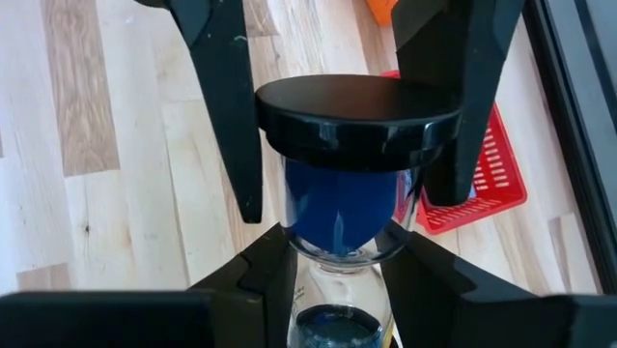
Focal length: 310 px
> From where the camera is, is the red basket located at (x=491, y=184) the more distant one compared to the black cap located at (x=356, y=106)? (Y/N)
Y
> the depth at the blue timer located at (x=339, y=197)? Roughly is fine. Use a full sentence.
The blue timer located at (x=339, y=197) appears at a camera distance of 6cm.
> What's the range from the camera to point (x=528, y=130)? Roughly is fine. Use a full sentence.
Relative to the camera, point (x=528, y=130) sits at a depth of 38cm.
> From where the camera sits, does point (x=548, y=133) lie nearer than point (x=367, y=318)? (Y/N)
N
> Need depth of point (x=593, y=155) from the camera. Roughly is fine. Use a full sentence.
Seen from the camera, point (x=593, y=155) lies at a depth of 37cm.
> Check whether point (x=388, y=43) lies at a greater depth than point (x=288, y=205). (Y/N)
Y
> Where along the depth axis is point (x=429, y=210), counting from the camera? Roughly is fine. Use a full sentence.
The range from the camera to point (x=429, y=210) is 32cm.
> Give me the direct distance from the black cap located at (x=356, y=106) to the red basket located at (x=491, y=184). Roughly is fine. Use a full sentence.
The black cap located at (x=356, y=106) and the red basket located at (x=491, y=184) are 33cm apart.
